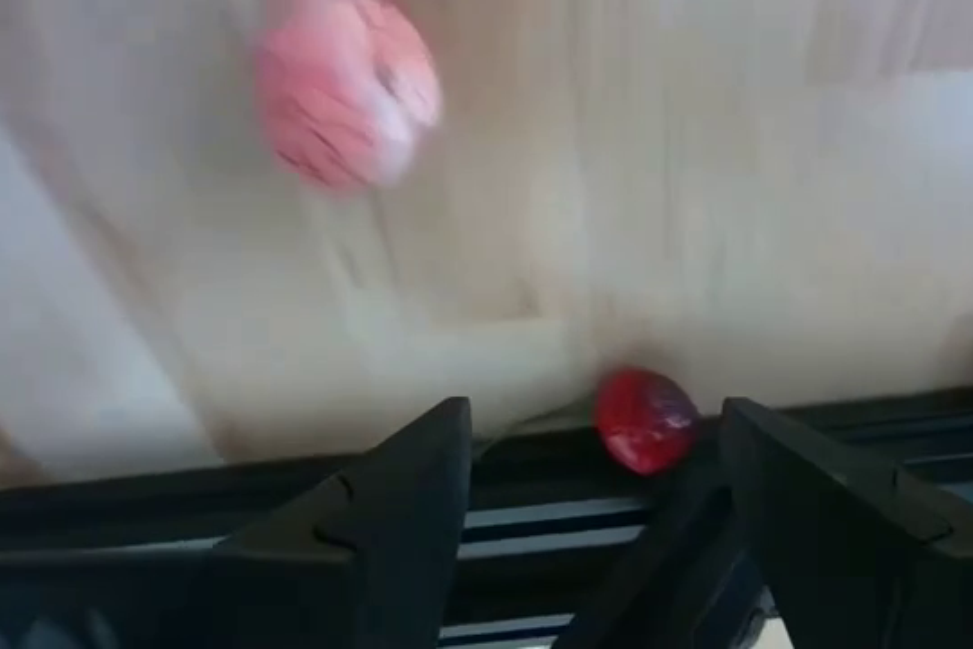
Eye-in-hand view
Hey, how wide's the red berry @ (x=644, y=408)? Around 0.024 metres
